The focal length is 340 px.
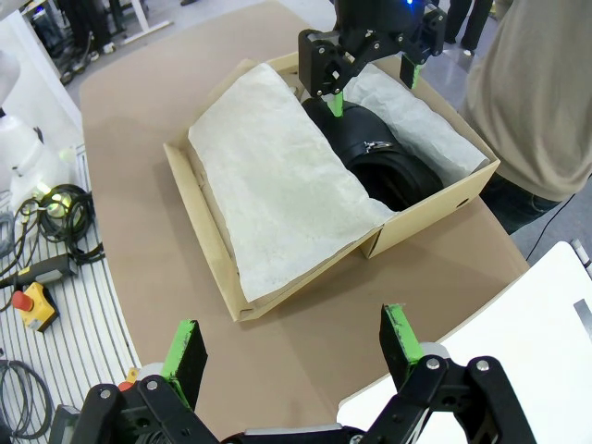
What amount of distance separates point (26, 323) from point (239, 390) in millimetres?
507

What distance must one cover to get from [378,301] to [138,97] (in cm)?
65.1

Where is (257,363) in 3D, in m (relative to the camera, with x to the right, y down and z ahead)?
(-0.051, 0.178, 0.419)

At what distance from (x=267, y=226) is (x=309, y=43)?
0.866 feet

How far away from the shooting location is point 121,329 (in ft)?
1.88

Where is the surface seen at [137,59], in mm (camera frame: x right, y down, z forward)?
(-417, -444, 729)

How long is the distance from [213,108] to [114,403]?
1.700 feet

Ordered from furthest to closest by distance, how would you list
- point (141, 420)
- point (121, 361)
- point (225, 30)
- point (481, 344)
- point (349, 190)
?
point (225, 30)
point (121, 361)
point (349, 190)
point (481, 344)
point (141, 420)

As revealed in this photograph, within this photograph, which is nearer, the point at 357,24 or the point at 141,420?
the point at 141,420

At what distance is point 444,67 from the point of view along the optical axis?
201.6 centimetres

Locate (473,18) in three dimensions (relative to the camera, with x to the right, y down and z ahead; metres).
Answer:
(1.320, -1.576, 1.890)

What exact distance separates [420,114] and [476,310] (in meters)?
0.31

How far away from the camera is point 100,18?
6.425ft

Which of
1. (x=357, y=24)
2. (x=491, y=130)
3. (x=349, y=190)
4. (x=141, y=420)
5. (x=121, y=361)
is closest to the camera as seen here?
(x=141, y=420)

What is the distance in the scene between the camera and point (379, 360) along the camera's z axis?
41.1 cm

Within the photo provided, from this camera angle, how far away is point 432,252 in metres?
0.47

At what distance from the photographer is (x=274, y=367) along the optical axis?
1.362 feet

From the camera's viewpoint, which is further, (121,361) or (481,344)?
(121,361)

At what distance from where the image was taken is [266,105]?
0.47 m

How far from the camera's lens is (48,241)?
651 mm

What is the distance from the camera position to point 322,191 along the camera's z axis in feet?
1.34

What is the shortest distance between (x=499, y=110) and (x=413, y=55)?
17.09 inches

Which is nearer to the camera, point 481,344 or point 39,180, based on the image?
point 481,344
